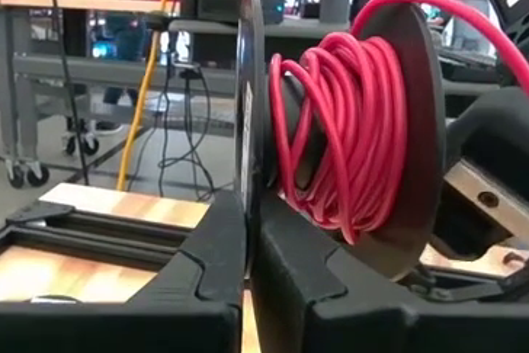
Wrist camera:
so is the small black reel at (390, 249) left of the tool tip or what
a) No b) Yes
a
